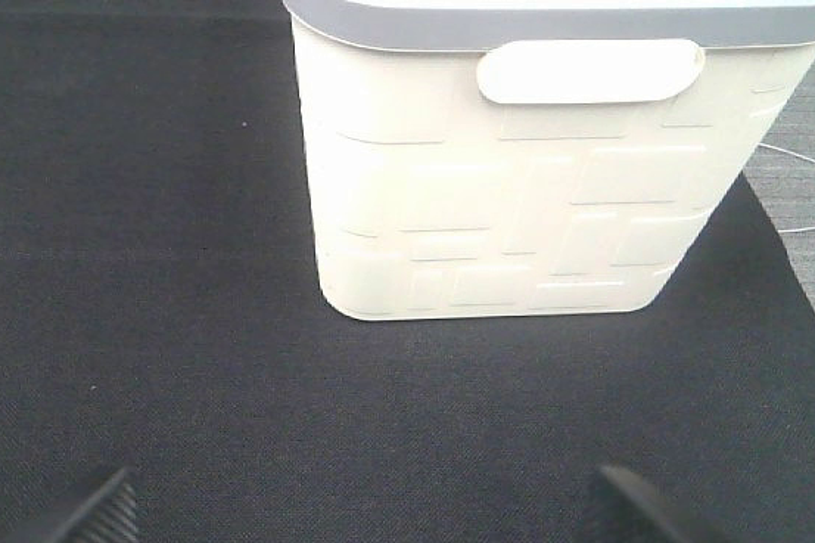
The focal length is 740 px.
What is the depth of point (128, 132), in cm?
50.4
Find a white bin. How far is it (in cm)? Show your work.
Position in the image: (520, 163)
Edges: (307, 160), (747, 160)
Apparent size = 747 - 307 = 440 px
Actual size ≈ 19.4 cm
Depth = focal length · actual size / apparent size = 740 · 19.4 / 440 = 32.6 cm
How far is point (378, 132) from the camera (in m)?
0.299
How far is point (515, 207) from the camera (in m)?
0.341
